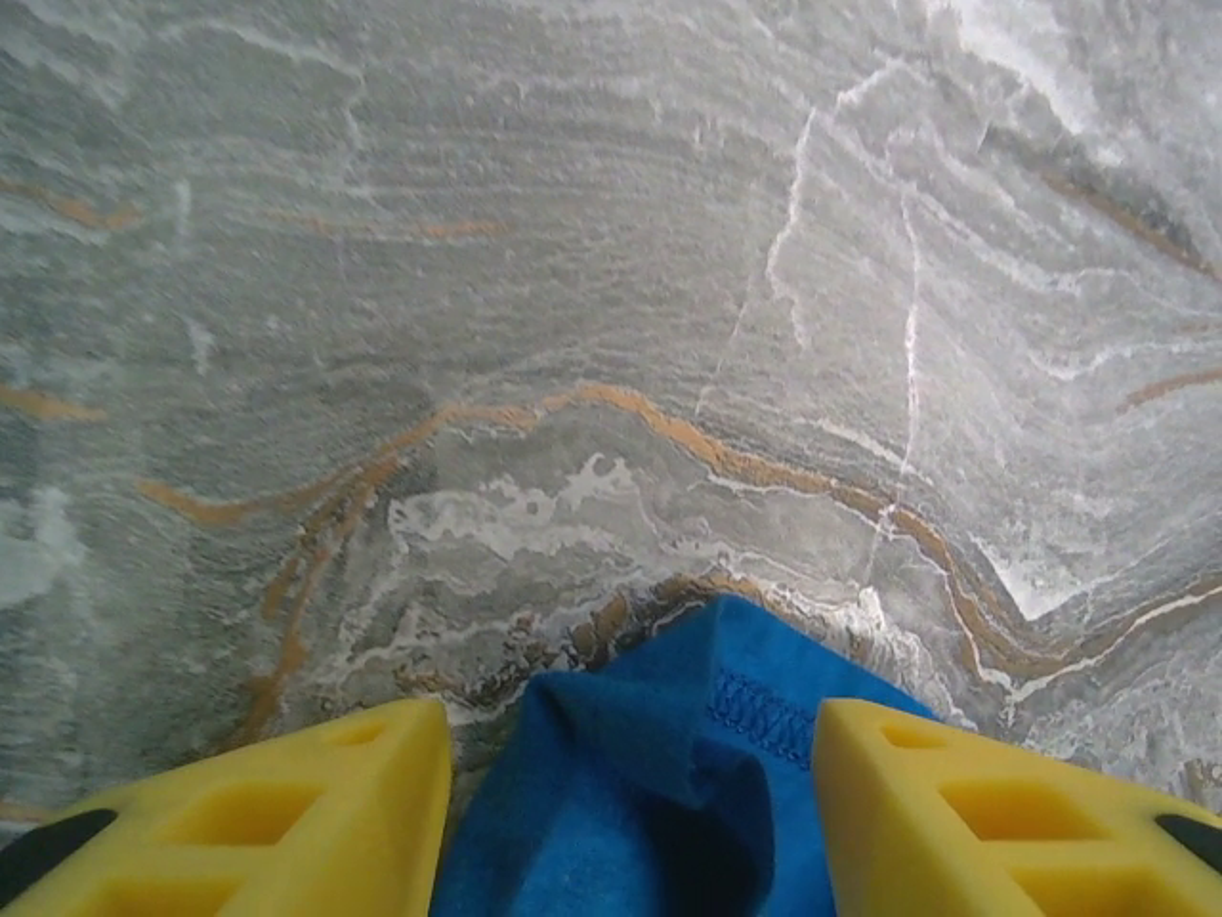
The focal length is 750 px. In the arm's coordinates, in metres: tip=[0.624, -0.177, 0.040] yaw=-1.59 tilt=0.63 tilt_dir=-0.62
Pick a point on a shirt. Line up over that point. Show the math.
Shirt: at (640, 822)
Where the gripper would land: (630, 741)
Offset right in the picture ≈ 0.003 m
Offset up in the picture ≈ -0.013 m
Picture right, in the arm's axes = (cos(yaw), sin(yaw)) = (cos(-1.59), sin(-1.59)) = (-0.019, -1.000)
Picture up, in the arm's axes = (-sin(yaw), cos(yaw)) = (1.000, -0.019)
Move = offset right × picture right + offset up × picture up = 0.003 × (-0.019, -1.000) + (-0.013) × (1.000, -0.019) = (-0.013, -0.003) m
New position = tip + move = (0.624, -0.177) + (-0.013, -0.003) = (0.611, -0.180) m
Length of the move = √((-0.013)² + (-0.003)²) = 0.013 m
Lined up before moving (within 0.02 m)? 0.013 < 0.02, so yes
